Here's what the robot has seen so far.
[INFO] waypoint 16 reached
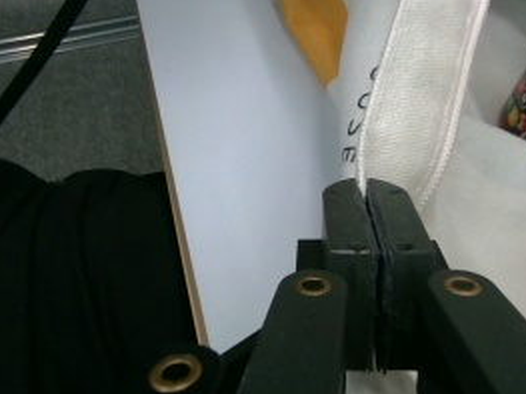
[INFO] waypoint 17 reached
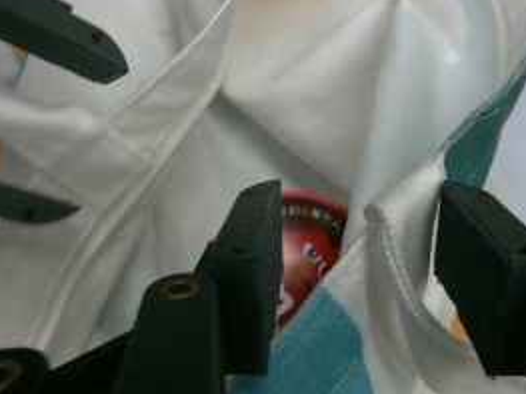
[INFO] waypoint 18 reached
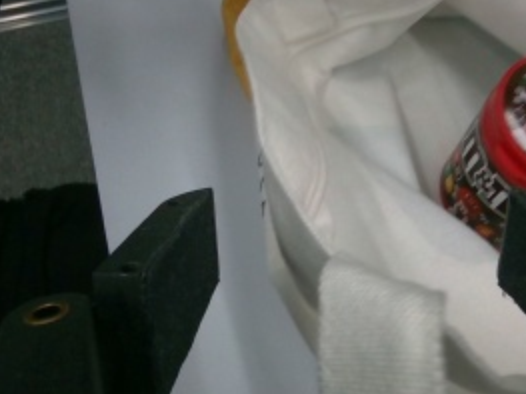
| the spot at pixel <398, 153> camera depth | 21 cm |
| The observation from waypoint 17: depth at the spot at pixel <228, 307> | 7 cm |
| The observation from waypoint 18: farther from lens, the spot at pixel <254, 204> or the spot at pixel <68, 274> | The spot at pixel <68, 274> |
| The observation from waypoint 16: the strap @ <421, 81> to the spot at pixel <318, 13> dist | 15 cm |
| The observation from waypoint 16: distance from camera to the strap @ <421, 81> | 12 cm |
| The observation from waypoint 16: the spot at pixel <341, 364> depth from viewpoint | 6 cm |
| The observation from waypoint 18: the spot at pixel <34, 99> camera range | 105 cm |
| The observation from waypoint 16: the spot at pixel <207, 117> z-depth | 23 cm |
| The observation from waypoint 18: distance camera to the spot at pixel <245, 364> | 19 cm |
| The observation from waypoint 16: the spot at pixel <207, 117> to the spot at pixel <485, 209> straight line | 14 cm |
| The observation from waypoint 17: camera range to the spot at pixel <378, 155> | 14 cm |
